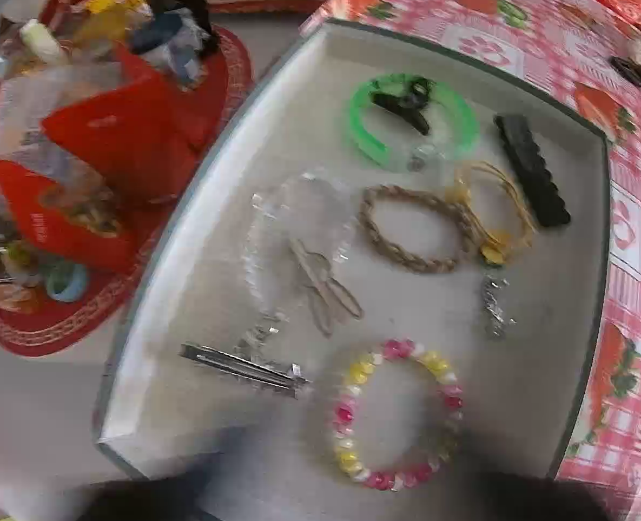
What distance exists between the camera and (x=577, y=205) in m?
0.169

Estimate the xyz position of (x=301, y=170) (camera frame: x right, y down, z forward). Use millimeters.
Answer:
(-11, -52, 185)

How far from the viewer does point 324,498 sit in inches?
5.22

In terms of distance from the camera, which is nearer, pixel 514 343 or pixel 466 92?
pixel 514 343

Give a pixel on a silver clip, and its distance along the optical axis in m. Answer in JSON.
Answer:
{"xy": [244, 366], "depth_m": 0.149}

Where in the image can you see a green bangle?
(461,112)

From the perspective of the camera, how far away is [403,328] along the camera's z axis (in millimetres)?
154

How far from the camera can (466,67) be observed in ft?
0.592

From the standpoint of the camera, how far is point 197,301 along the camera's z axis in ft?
0.549

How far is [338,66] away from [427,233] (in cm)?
14.2

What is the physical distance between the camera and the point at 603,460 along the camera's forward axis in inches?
4.89

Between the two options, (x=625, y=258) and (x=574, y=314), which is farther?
(x=625, y=258)

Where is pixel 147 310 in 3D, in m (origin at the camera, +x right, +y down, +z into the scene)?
(-0.084, 0.021, 0.145)

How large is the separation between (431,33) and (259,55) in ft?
2.825

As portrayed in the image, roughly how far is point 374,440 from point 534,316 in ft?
0.353

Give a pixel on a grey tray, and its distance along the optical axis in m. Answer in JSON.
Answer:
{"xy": [580, 355], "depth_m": 0.122}

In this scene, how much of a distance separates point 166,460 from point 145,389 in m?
0.040

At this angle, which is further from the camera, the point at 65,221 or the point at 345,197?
the point at 65,221

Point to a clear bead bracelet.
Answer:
(260, 236)

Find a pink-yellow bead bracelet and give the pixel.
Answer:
[396, 415]

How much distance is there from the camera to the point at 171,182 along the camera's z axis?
0.385 metres

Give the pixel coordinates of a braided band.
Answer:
(412,231)

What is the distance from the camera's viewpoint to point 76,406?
67.8 cm
